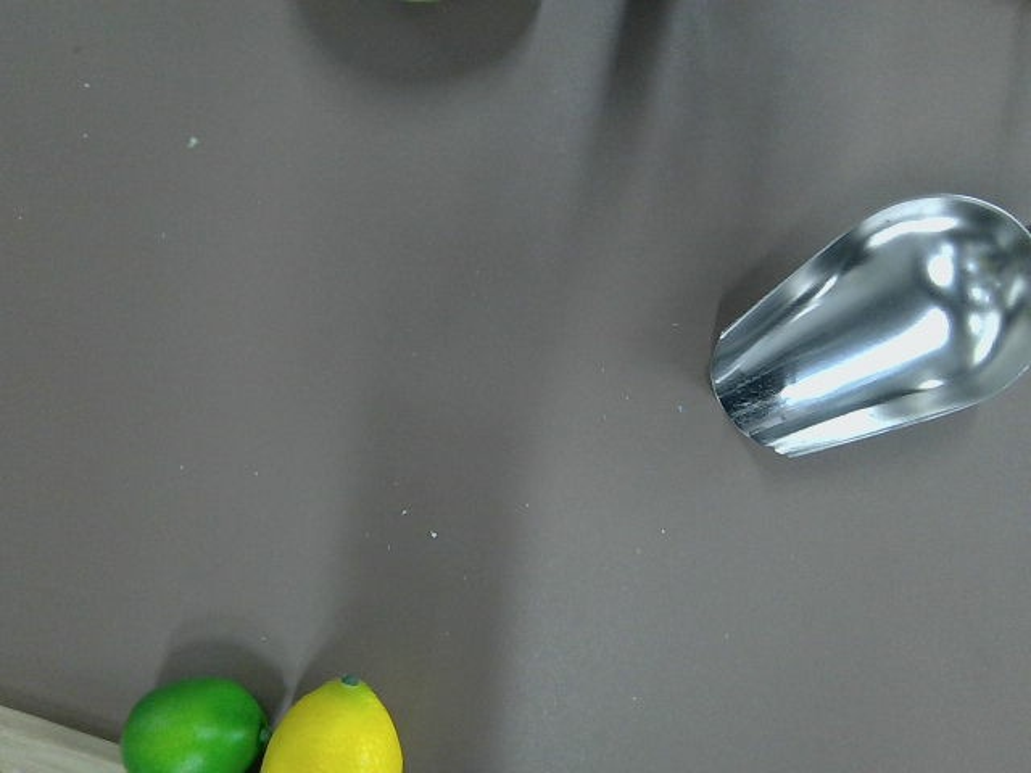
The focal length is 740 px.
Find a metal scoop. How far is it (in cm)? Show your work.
Location: (896, 329)
Opposite edges: (847, 232), (905, 424)
Size in pixels = √((905 − 847)² + (424 − 232)²) = 201 px
Real size ≈ 9.4 cm
Distance = focal length × real size ÷ size in pixels = 740 × 9.4 ÷ 201 = 34.6 cm
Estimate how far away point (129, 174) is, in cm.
40.0
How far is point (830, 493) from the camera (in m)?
0.37
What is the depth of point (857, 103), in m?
0.36
